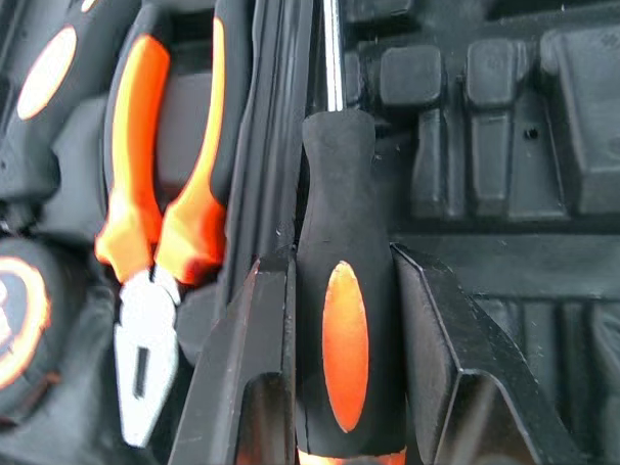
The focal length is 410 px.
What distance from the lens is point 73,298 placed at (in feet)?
0.437

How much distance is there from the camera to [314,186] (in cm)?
8.8

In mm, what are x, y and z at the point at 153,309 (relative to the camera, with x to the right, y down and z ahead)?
(-47, 23, 121)

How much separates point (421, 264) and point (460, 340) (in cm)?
2.2

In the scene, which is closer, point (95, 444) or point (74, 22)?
point (95, 444)

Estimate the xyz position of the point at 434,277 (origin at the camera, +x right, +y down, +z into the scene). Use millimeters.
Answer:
(23, 8, 76)

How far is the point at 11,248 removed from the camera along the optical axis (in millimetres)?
143

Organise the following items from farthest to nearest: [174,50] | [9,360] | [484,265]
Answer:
1. [174,50]
2. [9,360]
3. [484,265]

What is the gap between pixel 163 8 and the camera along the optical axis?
0.508 feet

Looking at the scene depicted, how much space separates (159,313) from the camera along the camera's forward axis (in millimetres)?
120

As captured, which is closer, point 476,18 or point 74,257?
point 476,18

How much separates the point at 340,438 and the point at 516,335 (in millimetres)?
53

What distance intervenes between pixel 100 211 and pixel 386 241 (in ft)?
0.334

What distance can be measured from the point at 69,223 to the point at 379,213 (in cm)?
11.4

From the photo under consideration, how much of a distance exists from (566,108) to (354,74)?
5.7 cm

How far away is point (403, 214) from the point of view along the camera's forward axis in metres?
0.113

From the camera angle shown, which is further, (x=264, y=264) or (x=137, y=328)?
(x=137, y=328)

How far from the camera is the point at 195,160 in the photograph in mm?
134

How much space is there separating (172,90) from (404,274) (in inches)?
4.42

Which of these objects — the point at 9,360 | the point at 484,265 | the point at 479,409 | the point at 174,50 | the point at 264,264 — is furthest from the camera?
the point at 174,50

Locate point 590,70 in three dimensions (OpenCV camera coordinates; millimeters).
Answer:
(68, -39, 98)

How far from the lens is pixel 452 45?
0.396ft

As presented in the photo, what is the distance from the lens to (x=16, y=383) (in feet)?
0.422
